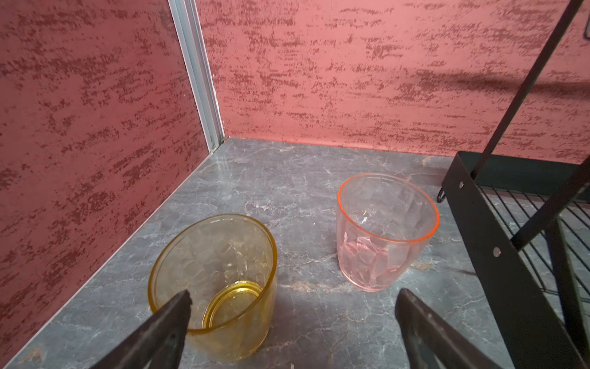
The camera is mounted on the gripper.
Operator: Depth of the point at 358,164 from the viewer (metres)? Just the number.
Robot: 0.394
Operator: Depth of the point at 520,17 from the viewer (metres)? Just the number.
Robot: 0.302
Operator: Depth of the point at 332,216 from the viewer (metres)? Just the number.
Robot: 0.295
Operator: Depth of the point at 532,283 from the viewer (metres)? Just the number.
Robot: 0.147
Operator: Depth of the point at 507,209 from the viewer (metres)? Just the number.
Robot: 0.265
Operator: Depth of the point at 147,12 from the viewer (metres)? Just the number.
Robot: 0.323
